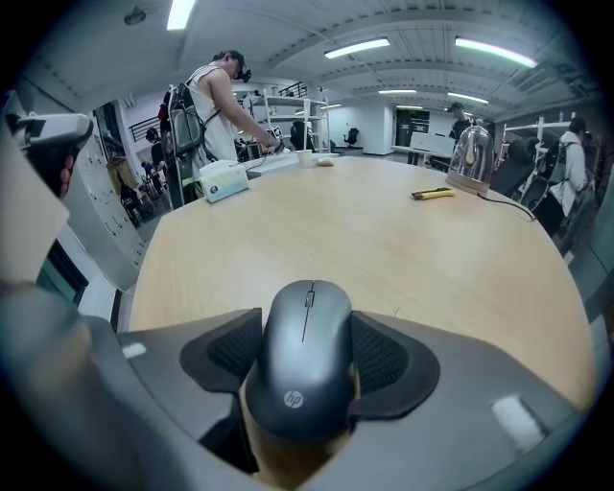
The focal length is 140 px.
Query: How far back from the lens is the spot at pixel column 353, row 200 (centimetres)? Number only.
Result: 27.2
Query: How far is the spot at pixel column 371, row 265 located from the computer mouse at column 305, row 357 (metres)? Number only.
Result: 0.107
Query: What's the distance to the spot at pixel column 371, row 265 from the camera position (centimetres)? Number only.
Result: 14.1
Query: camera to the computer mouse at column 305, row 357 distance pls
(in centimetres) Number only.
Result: 7.0
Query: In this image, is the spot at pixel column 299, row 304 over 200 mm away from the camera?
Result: no
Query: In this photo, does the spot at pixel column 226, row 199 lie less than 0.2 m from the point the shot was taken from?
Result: no
